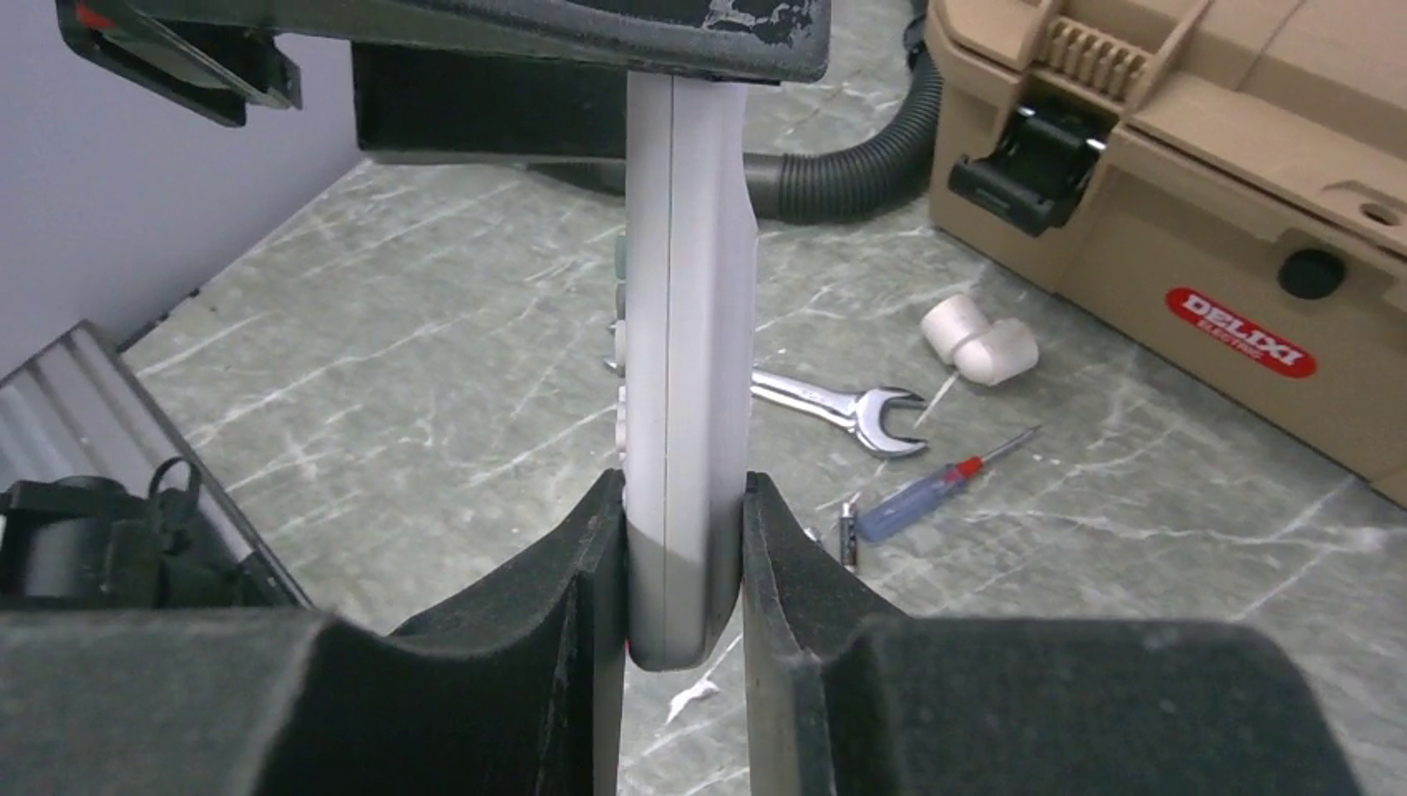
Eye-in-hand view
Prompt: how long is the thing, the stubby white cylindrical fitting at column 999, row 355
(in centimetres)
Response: Approximately 5.0 cm.

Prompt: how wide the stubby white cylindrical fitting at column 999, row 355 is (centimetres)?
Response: Approximately 3.2 cm.

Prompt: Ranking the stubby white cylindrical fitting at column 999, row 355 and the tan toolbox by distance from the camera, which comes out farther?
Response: The stubby white cylindrical fitting.

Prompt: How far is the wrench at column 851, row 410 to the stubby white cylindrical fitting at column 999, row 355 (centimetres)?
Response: Approximately 9.5 cm.

